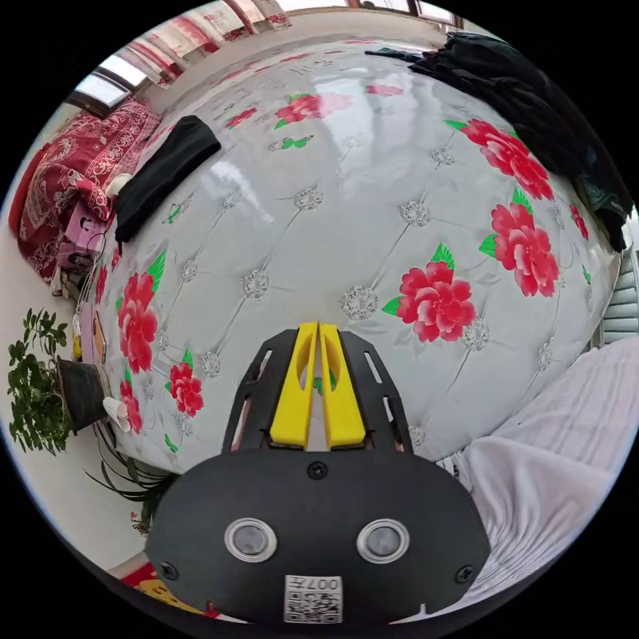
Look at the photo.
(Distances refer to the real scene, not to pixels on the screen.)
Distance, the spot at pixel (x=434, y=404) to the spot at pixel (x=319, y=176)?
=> 31.8 cm
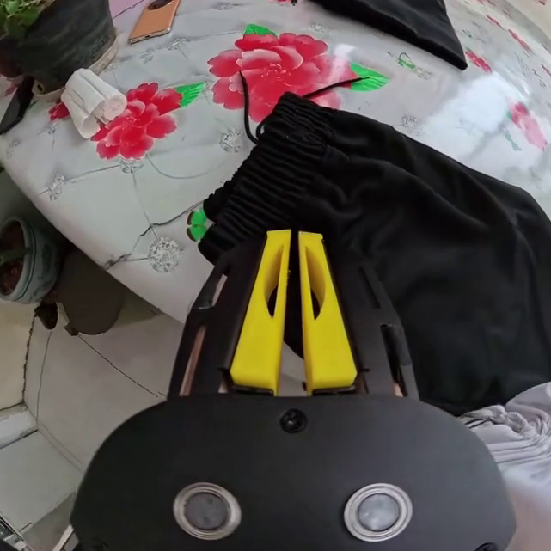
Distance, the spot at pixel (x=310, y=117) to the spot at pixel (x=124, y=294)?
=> 79.7 cm
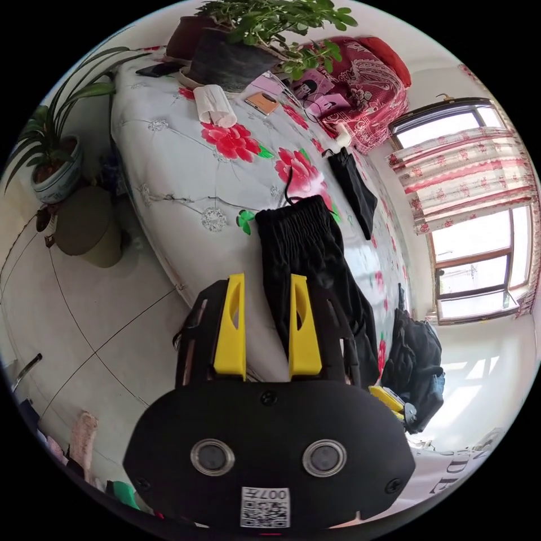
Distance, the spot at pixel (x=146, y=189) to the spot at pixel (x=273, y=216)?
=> 20.2 cm
